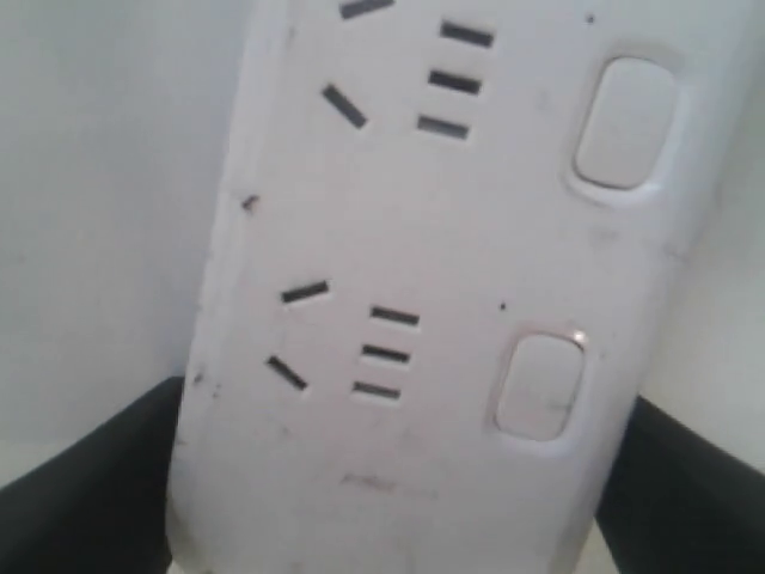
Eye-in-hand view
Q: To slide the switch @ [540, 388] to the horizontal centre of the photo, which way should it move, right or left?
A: left
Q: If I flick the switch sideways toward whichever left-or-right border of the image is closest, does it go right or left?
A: right
